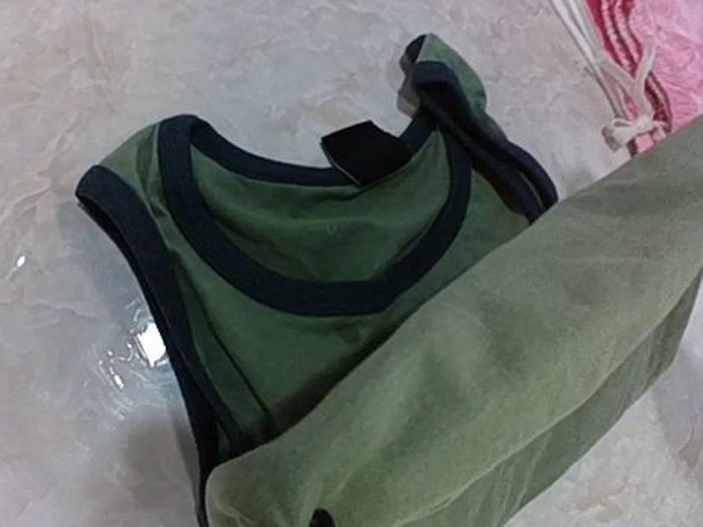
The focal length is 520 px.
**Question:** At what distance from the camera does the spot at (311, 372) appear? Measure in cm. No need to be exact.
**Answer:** About 25 cm from the camera.

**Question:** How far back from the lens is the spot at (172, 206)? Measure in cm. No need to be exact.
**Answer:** Looks like 24 cm.

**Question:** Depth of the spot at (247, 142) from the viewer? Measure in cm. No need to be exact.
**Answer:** I'd estimate 27 cm.

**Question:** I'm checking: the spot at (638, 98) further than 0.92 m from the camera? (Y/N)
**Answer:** N

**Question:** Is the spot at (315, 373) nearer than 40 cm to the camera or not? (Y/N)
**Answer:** Y

